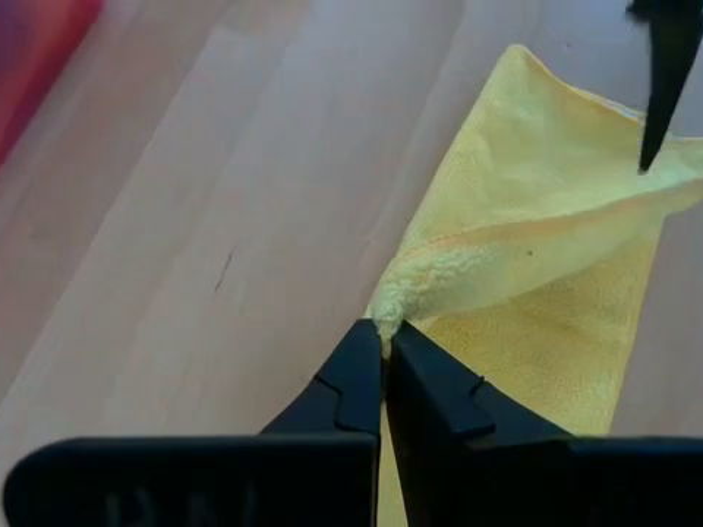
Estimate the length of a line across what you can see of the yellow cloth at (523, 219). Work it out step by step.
Actual size ≈ 14.0 cm
Edges: (437, 174), (646, 283)
Size in the image = √((646 - 437)² + (283 - 174)²) = 236 px
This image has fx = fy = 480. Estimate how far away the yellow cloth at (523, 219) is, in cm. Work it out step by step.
Depth = focal length · actual size / size in the image = 480 · 14.0 / 236 = 28.5 cm
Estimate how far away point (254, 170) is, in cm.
28.0
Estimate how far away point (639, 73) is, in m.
0.314
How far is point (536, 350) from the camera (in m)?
0.264
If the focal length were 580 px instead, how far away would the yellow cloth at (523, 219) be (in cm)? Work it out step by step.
Depth = focal length · actual size / size in the image = 580 · 14.0 / 236 = 34.4 cm
